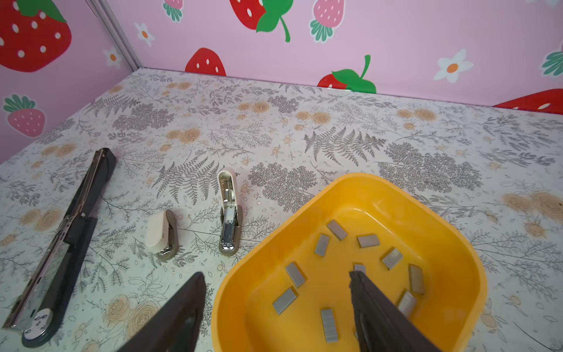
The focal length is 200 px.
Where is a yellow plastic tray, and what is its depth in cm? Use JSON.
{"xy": [380, 185], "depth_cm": 25.1}
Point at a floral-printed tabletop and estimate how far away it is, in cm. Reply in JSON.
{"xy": [335, 137], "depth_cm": 39.7}
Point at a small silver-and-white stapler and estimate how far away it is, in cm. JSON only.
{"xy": [228, 213], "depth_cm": 28.6}
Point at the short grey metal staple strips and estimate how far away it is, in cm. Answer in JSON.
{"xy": [322, 244], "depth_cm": 26.5}
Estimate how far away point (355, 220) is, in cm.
28.4
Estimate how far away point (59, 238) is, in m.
0.281
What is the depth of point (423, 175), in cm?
32.8
